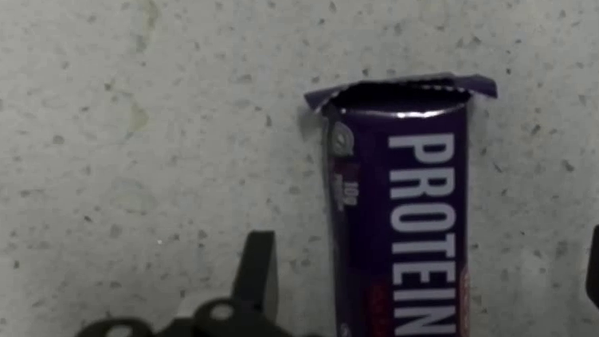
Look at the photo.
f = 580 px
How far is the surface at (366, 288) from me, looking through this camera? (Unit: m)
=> About 0.159 m
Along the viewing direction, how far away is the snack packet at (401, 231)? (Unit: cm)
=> About 15.5 cm
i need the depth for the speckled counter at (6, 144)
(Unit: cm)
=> About 17.3 cm
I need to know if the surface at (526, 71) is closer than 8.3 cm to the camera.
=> No
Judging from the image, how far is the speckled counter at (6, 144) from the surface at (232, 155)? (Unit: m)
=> About 0.066 m
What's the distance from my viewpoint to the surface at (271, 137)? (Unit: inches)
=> About 6.7 in
